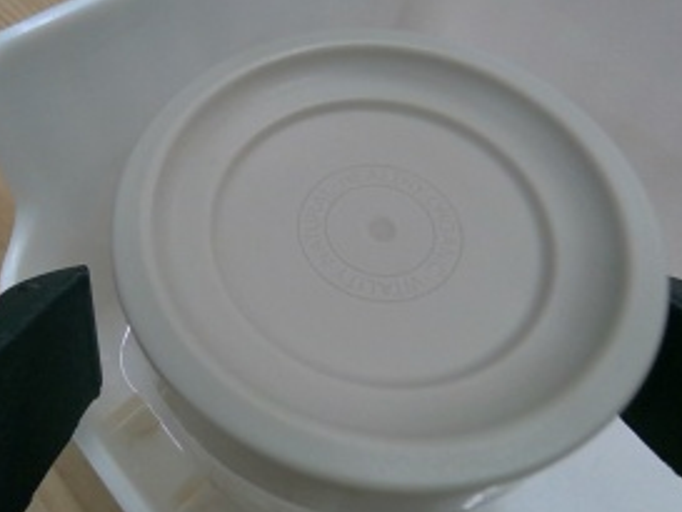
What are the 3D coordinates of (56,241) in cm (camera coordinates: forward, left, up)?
(12.1, 6.6, 0.3)

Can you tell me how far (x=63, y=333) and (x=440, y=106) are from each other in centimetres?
7.1

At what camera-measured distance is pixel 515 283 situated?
0.080 m

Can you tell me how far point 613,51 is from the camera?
5.31 inches

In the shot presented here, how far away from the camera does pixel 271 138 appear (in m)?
0.090

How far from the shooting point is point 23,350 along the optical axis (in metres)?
0.066

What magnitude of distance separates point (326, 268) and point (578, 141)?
46mm

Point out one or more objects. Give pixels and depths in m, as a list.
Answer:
- lidded container [388,258]: 0.081 m
- white tray [58,71]: 0.101 m

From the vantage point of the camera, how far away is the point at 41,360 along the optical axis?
2.75 inches

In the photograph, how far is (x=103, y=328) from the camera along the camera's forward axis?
0.153 m

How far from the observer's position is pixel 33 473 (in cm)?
6.9

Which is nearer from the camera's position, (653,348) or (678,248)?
(653,348)

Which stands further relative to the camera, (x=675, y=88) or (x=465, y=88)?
(x=675, y=88)

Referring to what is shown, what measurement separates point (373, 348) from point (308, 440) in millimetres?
17

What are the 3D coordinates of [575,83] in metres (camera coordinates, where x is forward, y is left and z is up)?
(0.144, -0.060, 0.044)

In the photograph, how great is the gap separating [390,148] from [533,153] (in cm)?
2.3

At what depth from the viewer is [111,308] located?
15.2 cm

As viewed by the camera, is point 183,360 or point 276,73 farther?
point 276,73
